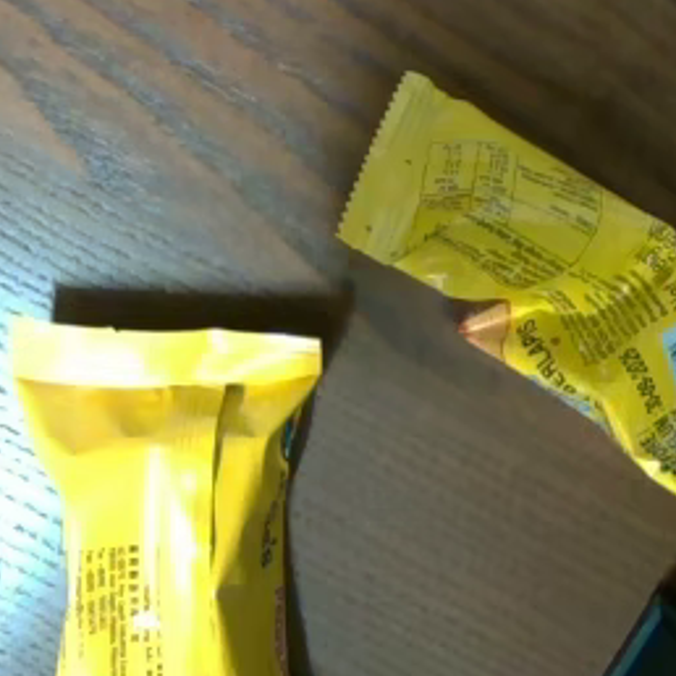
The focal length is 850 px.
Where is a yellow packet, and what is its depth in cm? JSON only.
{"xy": [478, 213], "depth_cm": 16.0}
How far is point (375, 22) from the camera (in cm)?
19.0
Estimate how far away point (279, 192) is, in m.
0.19
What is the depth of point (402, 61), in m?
0.19
